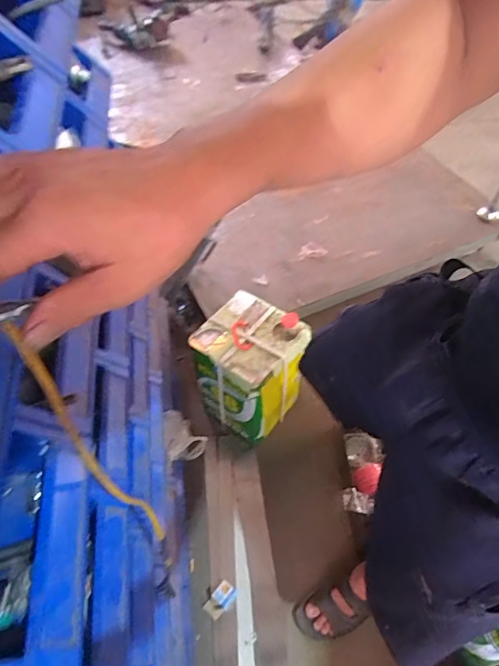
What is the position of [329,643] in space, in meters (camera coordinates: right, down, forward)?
(0.195, 0.755, 1.052)

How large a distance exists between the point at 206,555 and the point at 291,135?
1.209 m

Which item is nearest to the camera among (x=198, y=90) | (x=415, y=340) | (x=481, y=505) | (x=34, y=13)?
(x=481, y=505)

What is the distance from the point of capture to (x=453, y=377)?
479 mm

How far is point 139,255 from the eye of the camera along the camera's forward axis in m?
0.248

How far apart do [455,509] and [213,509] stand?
97.0 centimetres

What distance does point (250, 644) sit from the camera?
1.040 m

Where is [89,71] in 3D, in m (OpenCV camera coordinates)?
(-0.315, -0.511, 0.931)

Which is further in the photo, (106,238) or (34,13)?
(34,13)

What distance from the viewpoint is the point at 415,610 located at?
0.614 m

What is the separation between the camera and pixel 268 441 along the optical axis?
4.450 feet

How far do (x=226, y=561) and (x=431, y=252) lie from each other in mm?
1307

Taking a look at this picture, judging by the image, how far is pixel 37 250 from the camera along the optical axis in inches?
9.28

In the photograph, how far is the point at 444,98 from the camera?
33.5 cm

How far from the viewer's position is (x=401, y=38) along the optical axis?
31.1 cm

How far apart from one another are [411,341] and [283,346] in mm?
580

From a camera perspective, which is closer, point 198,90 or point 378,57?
point 378,57

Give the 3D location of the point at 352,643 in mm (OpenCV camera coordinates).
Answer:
(245, 738, 1028)

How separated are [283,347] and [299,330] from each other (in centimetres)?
7.2

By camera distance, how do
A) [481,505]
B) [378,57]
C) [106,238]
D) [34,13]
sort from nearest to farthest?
[106,238]
[378,57]
[481,505]
[34,13]

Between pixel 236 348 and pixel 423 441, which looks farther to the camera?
pixel 236 348

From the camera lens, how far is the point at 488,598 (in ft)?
1.598

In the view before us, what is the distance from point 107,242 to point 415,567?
0.578 m
